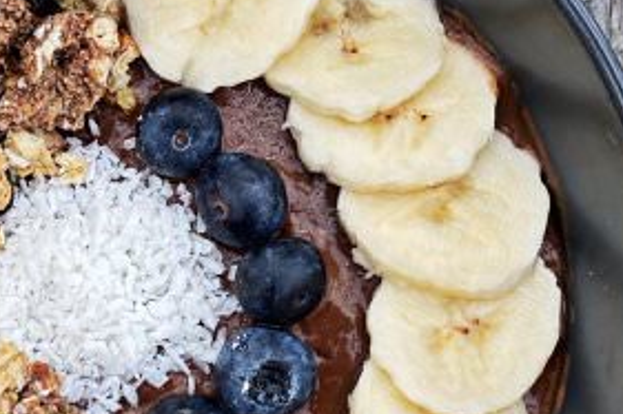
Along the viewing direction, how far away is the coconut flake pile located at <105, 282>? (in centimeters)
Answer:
37.4 cm
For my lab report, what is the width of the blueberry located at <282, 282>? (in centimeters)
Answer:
1.5 cm
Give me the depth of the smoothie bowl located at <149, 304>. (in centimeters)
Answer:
37.5 cm
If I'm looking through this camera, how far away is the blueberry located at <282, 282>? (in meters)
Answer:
0.364 m
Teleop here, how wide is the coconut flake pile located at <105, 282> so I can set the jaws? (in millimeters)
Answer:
41 mm
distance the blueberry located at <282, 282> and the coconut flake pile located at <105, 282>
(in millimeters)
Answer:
30 mm
